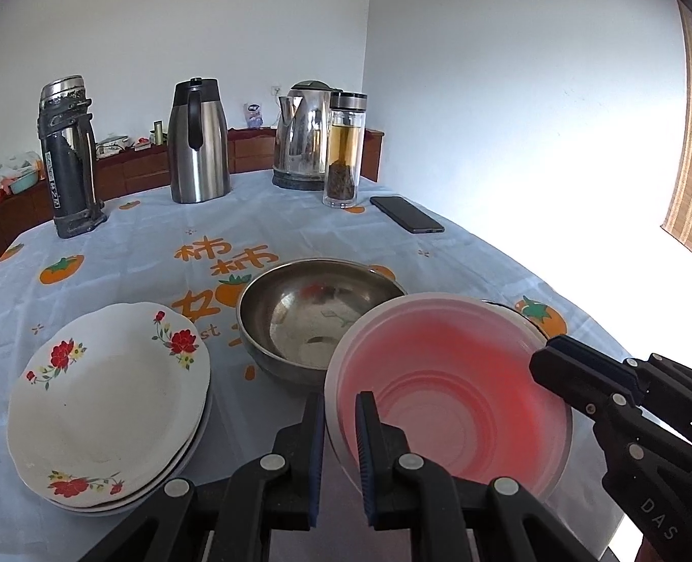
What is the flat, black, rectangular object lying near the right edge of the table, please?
A mobile phone
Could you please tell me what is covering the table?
A pale, shiny cloth with orange fruit prints
As seen in the photo, which lies farther from the camera: the kettle located at (306, 138) or the steel bowl located at (313, 316)?
the kettle
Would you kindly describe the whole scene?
A table with a printed cover holds a stack of floral plates, a metal bowl and a pink bowl, with flasks, a kettle, a glass bottle of tea and a phone further back. Black gripper jaws reach in from the bottom and right edges. Behind the table are plain pale walls and a reddish-brown wooden piece of furniture.
Is point (399, 474) farther from the camera than the steel carafe located at (199, 143)? Yes or no?
no
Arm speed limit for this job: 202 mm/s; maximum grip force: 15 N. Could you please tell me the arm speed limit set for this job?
202 mm/s
At what distance from the camera does the phone located at (407, 214) appear?
0.555 metres
What depth does the camera see the translucent pink bowl located at (445, 377) at?
0.162 metres
